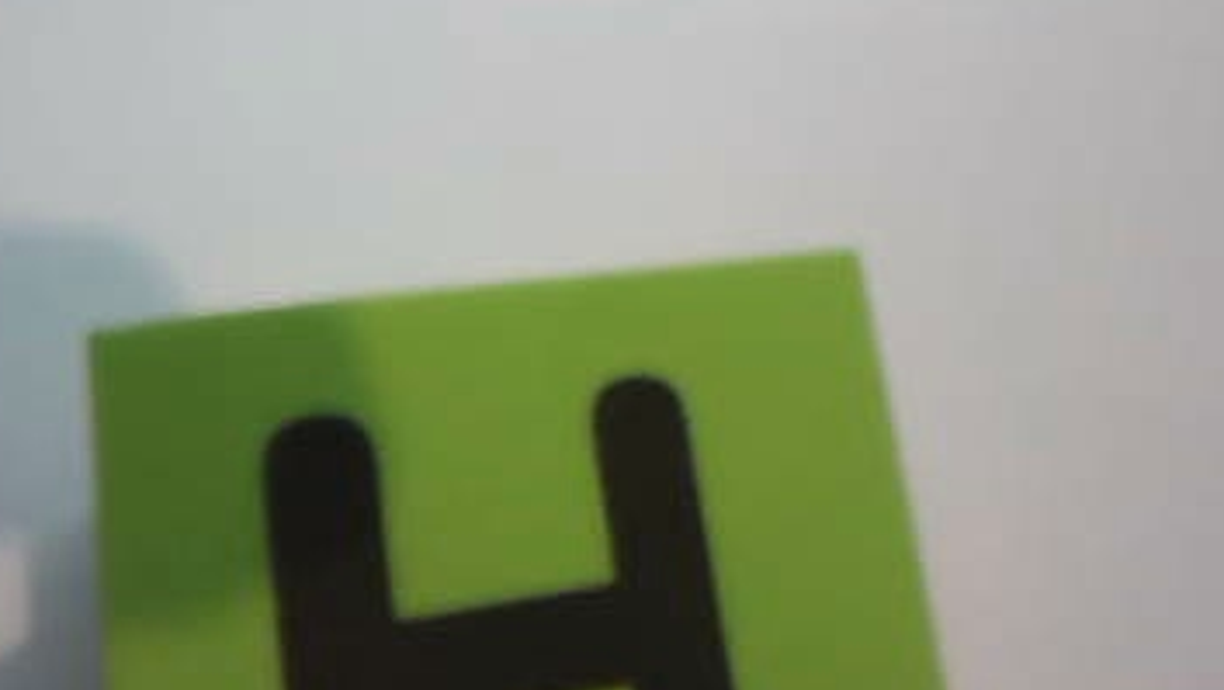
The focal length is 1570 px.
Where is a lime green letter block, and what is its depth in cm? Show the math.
Location: (518, 629)
Edges: (110, 653), (923, 612)
Span in pixels = √((923 - 110)² + (653 - 612)²) = 814 px
Real span ≈ 4.7 cm
Depth = focal length × real span / span in pixels = 1570 × 4.7 / 814 = 9.1 cm
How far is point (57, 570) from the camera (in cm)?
13.5
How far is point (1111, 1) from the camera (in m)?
0.175
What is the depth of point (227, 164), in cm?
14.8
